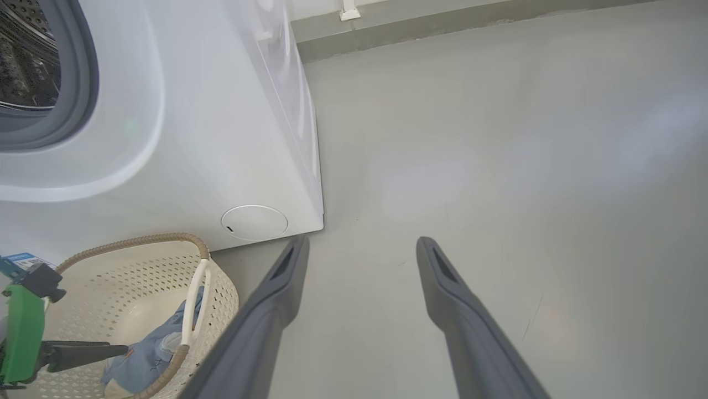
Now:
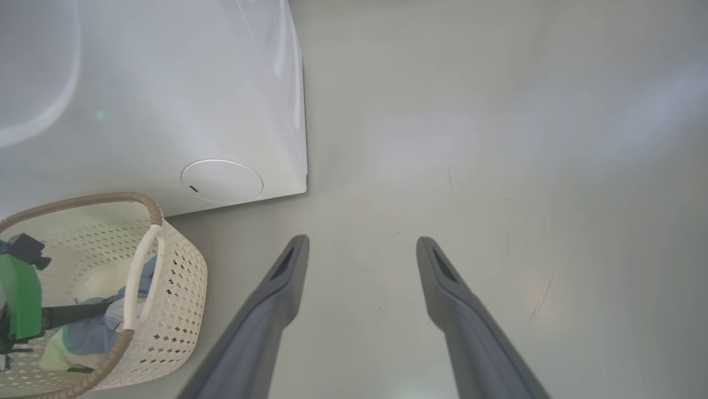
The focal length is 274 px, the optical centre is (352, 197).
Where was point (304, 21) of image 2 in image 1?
[316, 77]
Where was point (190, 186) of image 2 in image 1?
[227, 227]
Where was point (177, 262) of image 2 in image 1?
[218, 291]
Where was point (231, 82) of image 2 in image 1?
[269, 147]
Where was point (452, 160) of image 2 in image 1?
[449, 197]
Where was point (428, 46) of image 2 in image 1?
[425, 97]
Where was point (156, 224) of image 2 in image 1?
[205, 258]
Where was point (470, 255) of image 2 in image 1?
[468, 281]
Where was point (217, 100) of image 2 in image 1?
[257, 160]
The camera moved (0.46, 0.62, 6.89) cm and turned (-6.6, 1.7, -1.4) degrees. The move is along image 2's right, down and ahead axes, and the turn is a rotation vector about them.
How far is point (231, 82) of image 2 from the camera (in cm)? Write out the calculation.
Same point in image 1: (269, 147)
Lens distortion: small
Without the rotation = (269, 147) rotated by (6.6, -1.7, 1.4) degrees = (259, 111)
Shift in y = 111 - 82 = 29 px
Pixels from centre = 111 - 197 = -86 px
Depth = (focal length · move down - pixels from centre · move ahead) / shift = (274 · 0.62 - (-86) · 6.89) / 29 = (169.88 - (-592.54)) / 29 = 762.42 / 29 = 26.3 cm
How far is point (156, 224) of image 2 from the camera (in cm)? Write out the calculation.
Same point in image 1: (205, 258)
Lens distortion: small
Without the rotation = (205, 258) rotated by (6.6, -1.7, 1.4) degrees = (196, 223)
Shift in x = 196 - 156 = 40 px
Pixels from centre = 196 - 352 = -156 px
Depth = (focal length · move right - pixels from centre · move ahead) / shift = (274 · 0.46 - (-156) · 6.89) / 40 = (126.04 - (-1074.84)) / 40 = 1200.88 / 40 = 30.0 cm
